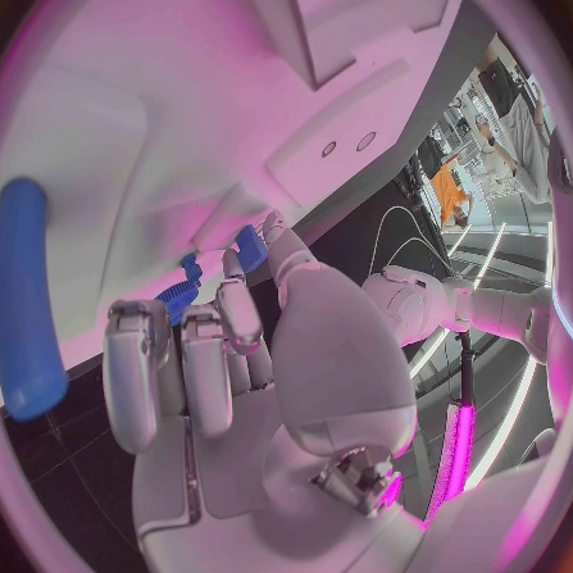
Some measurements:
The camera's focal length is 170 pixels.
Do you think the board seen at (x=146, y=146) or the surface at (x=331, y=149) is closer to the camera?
The board seen at (x=146, y=146).
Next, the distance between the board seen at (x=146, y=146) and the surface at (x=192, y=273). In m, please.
0.096 m.
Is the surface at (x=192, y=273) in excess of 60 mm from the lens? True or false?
True.
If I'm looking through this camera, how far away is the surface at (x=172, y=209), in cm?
7.3 cm.
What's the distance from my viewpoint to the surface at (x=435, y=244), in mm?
532 mm.
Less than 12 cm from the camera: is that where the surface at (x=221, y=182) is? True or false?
True.
